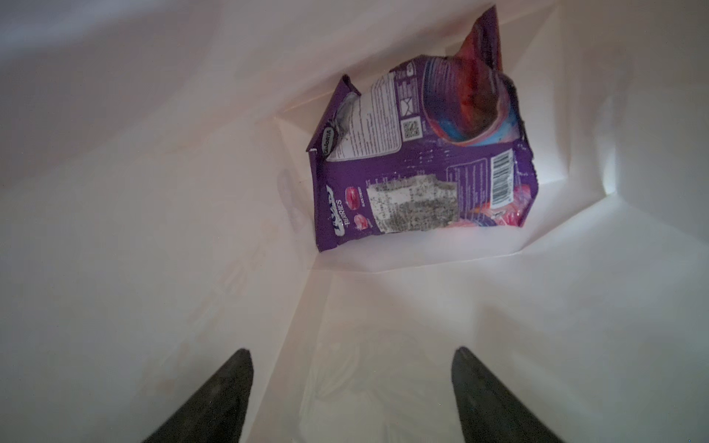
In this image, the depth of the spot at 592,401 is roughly 0.136 m.
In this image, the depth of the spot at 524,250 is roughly 0.184 m.
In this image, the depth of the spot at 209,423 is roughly 0.068 m.
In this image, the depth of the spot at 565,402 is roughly 0.139 m.
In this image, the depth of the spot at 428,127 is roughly 0.159 m.
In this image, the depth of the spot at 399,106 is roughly 0.162 m.
